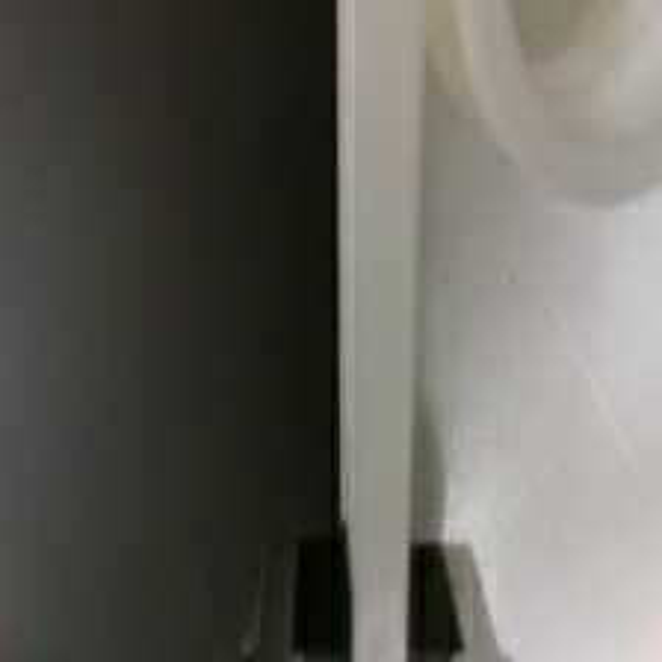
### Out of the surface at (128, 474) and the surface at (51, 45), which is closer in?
That's the surface at (51, 45).

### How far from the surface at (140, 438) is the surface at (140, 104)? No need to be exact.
About 5 centimeters, straight-line.

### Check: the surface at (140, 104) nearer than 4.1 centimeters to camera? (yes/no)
No.

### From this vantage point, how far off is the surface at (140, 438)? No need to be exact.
Somewhere near 12 centimeters.

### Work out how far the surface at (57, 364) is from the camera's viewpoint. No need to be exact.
It's roughly 12 centimeters from the lens.

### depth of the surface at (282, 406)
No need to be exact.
The depth is 11 centimeters.

